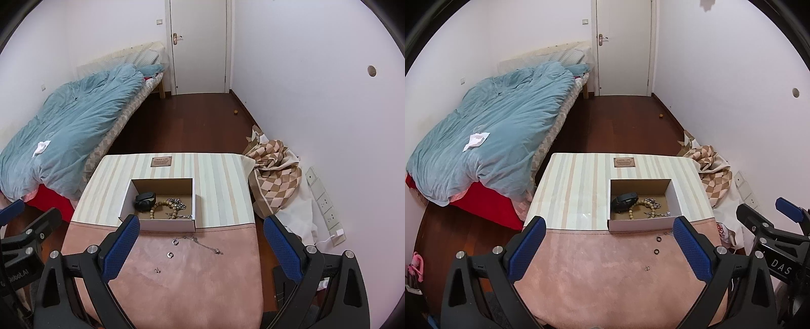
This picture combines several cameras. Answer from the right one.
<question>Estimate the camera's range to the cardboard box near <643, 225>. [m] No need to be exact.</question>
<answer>0.35 metres</answer>
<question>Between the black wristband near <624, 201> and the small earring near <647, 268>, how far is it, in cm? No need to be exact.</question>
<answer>18 centimetres</answer>
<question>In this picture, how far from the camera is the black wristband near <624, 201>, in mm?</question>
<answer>394 millimetres</answer>
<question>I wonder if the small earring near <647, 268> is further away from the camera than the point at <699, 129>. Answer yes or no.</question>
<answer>no</answer>
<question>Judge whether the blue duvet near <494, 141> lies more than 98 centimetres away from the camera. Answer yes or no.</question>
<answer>no</answer>
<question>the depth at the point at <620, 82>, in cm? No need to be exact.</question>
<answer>217 centimetres</answer>
